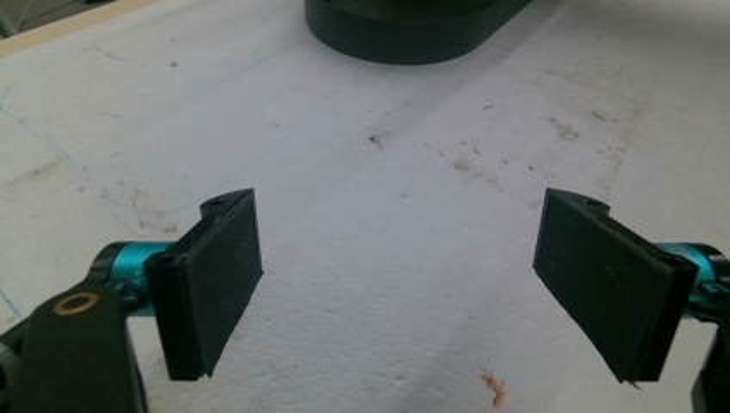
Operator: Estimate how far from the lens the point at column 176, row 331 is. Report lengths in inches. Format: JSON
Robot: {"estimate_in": 2.7}
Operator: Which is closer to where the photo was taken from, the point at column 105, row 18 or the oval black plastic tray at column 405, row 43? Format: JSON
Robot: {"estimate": "oval black plastic tray at column 405, row 43"}
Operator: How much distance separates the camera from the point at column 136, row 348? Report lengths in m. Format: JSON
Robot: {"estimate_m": 0.129}
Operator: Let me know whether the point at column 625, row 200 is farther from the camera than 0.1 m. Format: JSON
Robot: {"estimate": true}
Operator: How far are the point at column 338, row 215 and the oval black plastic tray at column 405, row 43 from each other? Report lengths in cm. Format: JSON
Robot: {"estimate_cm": 14.2}
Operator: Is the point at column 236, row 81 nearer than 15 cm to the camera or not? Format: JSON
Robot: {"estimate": false}
